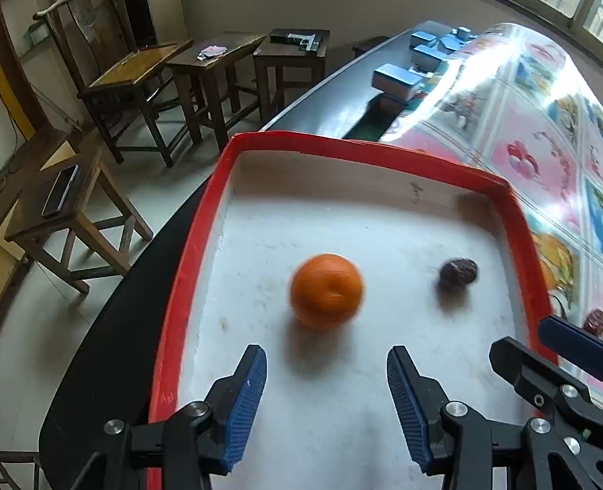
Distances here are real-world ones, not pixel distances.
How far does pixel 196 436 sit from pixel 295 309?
0.078 m

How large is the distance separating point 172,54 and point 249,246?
126.7 cm

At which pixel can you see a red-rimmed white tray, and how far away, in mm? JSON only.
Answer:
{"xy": [195, 248], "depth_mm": 145}

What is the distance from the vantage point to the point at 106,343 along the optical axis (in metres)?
0.147

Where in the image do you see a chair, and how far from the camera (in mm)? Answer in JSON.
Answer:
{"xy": [123, 75], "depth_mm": 915}

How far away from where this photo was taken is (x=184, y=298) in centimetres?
13.2

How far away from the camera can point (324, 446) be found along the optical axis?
0.384 ft

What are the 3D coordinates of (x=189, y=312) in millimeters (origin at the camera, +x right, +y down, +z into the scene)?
(-56, 32, 137)

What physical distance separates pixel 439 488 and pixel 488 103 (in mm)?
324

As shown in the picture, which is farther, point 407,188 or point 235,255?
point 407,188

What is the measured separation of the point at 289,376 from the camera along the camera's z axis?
13.5 cm

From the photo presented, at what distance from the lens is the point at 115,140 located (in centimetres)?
127.4

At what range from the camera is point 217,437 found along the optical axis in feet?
0.219

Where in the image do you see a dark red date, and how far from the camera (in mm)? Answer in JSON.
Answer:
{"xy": [458, 273], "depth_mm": 150}

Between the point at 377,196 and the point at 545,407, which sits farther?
the point at 377,196

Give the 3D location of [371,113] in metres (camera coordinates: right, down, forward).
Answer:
(0.062, -0.122, 0.250)

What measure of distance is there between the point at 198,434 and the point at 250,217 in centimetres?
13.2

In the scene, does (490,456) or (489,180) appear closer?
(490,456)

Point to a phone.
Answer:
(61, 191)

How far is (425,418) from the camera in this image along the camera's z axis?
67 mm

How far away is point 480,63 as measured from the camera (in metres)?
0.256
